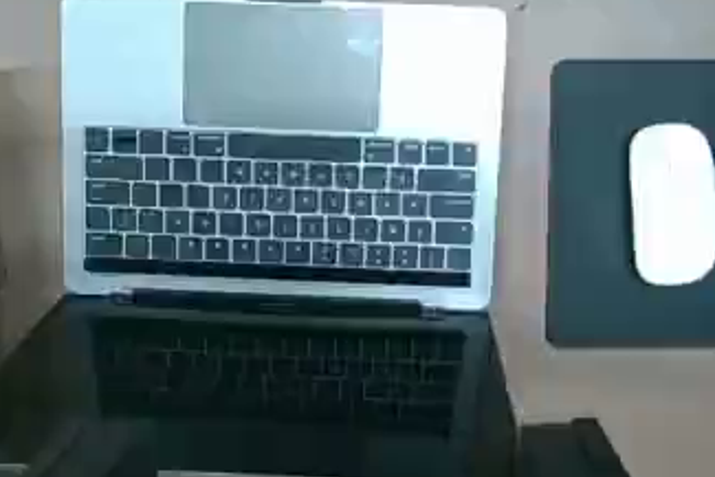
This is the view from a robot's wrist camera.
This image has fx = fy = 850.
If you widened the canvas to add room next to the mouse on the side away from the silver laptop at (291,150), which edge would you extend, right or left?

right

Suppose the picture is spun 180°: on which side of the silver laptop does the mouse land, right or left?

left

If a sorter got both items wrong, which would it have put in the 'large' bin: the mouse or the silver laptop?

the mouse

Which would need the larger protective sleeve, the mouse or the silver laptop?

the silver laptop

